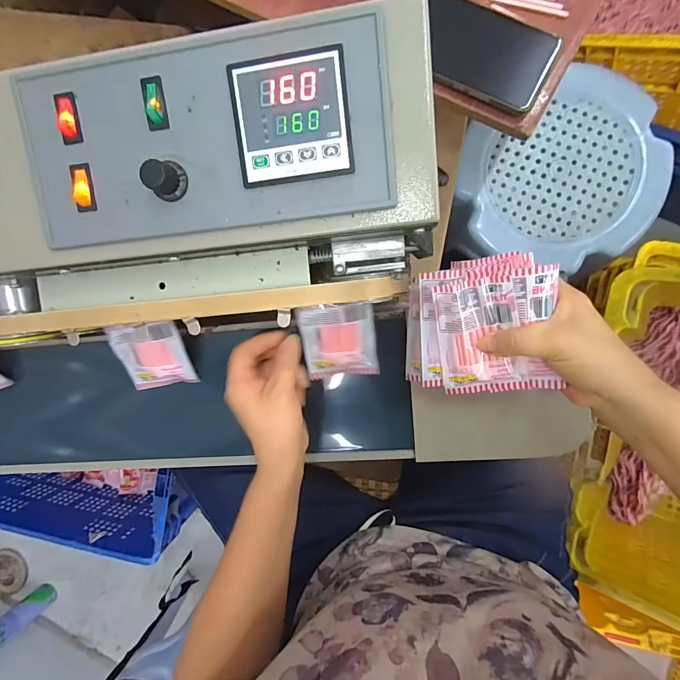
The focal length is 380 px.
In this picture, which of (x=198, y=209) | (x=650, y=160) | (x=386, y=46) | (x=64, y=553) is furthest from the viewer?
(x=64, y=553)

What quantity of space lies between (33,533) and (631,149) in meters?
1.38

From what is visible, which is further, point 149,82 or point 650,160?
point 650,160

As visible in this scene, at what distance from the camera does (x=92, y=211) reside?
260 millimetres

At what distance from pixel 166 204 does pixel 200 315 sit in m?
0.09

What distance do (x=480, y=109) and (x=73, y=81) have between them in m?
0.35

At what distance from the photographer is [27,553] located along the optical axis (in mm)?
1209

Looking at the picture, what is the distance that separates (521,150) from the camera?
56.9cm

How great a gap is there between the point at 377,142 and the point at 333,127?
1.10 inches

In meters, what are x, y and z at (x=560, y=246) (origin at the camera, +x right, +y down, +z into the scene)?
(0.330, -0.140, 0.568)

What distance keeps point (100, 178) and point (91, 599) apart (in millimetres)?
1468

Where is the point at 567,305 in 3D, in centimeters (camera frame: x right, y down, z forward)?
(17.1, -2.6, 28.4)

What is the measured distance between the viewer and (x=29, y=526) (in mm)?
892

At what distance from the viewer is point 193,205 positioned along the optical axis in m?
0.25

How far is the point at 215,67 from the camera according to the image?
232 mm

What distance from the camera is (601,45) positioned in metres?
0.53

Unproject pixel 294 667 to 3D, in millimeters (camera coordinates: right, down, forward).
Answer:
(-29, 210, 242)

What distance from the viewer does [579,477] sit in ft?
1.57

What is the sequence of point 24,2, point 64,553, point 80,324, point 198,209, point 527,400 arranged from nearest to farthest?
1. point 198,209
2. point 80,324
3. point 527,400
4. point 24,2
5. point 64,553

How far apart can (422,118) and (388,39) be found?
0.156ft

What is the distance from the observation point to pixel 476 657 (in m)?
0.23

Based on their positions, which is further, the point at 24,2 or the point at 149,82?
the point at 24,2

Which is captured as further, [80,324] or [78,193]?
[80,324]
